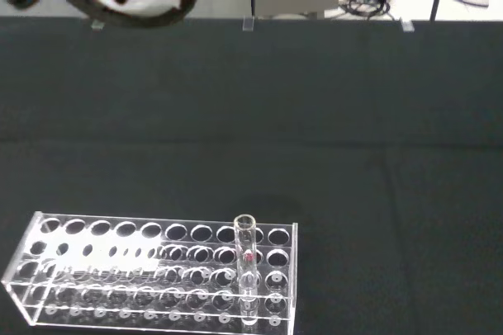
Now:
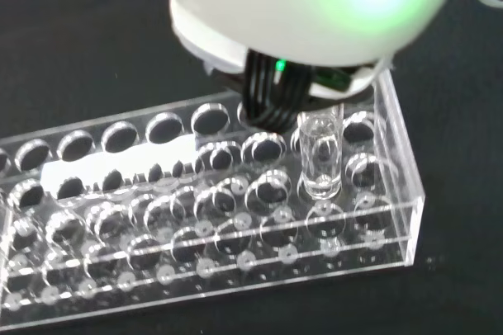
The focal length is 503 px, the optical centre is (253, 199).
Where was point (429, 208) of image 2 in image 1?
[310, 309]
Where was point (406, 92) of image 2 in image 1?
[315, 241]
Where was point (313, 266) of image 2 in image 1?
[237, 326]
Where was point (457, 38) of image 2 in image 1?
[351, 219]
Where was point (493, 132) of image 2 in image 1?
[355, 276]
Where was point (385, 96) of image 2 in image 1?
[293, 240]
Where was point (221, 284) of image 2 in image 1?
[180, 326]
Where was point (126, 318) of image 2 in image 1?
[118, 333]
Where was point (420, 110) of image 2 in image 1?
[320, 254]
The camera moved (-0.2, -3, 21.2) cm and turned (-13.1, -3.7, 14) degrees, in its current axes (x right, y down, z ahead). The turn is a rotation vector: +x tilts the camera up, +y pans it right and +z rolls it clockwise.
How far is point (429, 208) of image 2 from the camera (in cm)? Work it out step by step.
In image 1: (310, 309)
Lens distortion: small
Without the rotation = (310, 309) rotated by (13.1, 3.7, -14) degrees = (352, 173)
Parallax in x = 352 − 429 = -77 px
Pixels from centre = 352 − 253 = 99 px
Depth = (focal length × move right − pixels from centre × move ahead) ÷ parallax = (503 × (-0.2) − 99 × 21.2) ÷ (-77) = (-100.6 − 2098.8) ÷ (-77) = -2199.4 ÷ (-77) = 28.6 cm
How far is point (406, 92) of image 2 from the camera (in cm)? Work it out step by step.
In image 1: (315, 241)
Lens distortion: small
Without the rotation = (315, 241) rotated by (13.1, 3.7, -14) degrees = (343, 106)
Parallax in x = 343 − 406 = -63 px
Pixels from centre = 343 − 253 = 90 px
Depth = (focal length × move right − pixels from centre × move ahead) ÷ parallax = (503 × (-0.2) − 90 × 21.2) ÷ (-63) = (-100.6 − 1908) ÷ (-63) = -2008.6 ÷ (-63) = 31.9 cm
